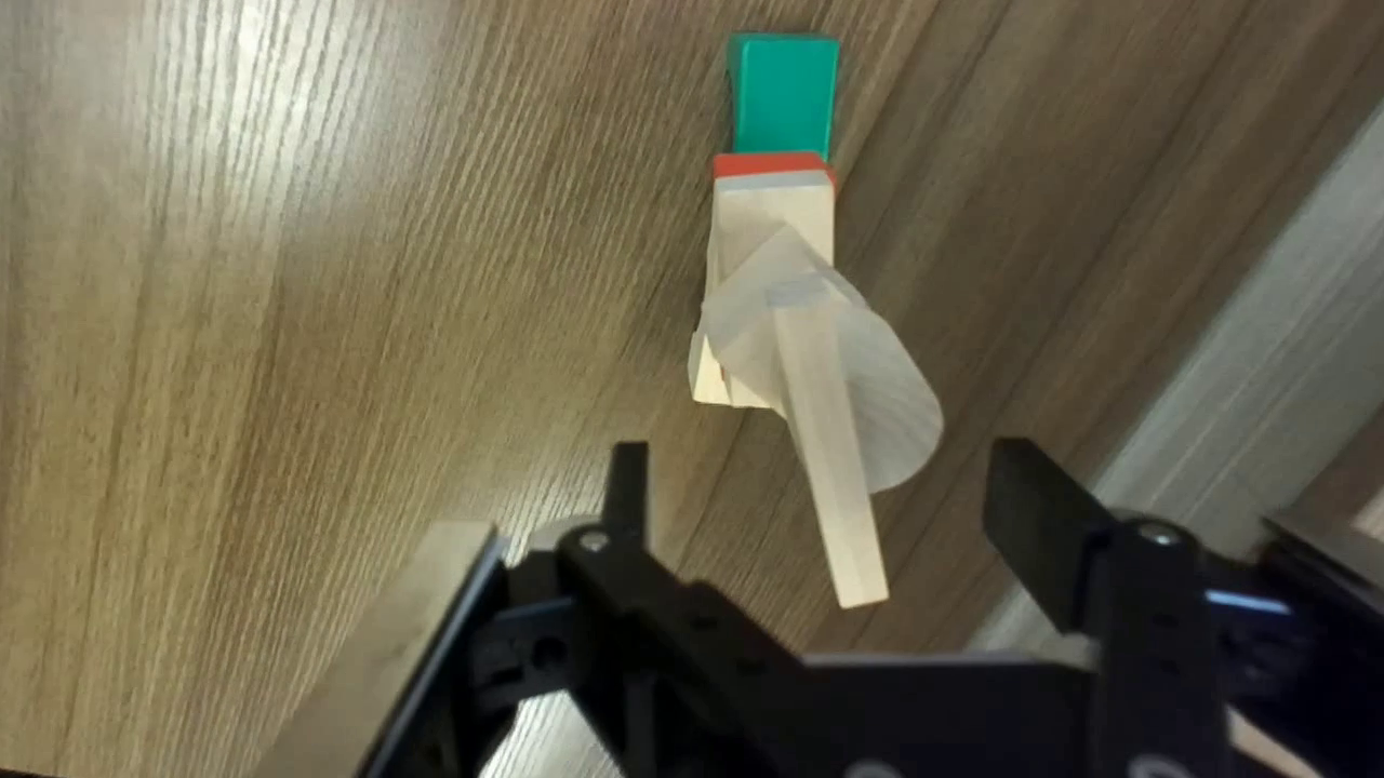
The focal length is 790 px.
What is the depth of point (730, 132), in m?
0.273
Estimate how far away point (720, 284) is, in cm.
20.4
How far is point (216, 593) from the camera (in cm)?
34.7
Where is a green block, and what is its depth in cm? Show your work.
Location: (781, 66)
Endpoints: (731, 90), (833, 99)
Apparent size = sqrt((833 - 731)^2 + (99 - 90)^2) = 102 px
True size ≈ 3.1 cm
Distance = focal length * true size / apparent size = 790 * 3.1 / 102 = 24.0 cm
